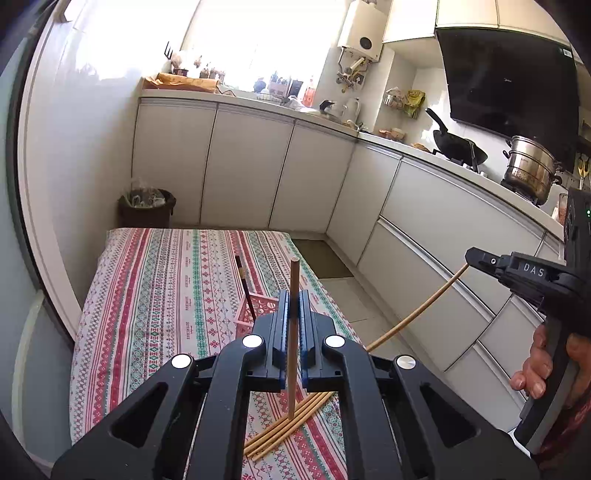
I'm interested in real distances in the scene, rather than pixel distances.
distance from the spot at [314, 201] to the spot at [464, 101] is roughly 4 feet
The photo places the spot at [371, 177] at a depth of 4 feet.
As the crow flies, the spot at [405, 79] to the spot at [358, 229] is 4 feet.
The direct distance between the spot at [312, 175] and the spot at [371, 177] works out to 1 foot.
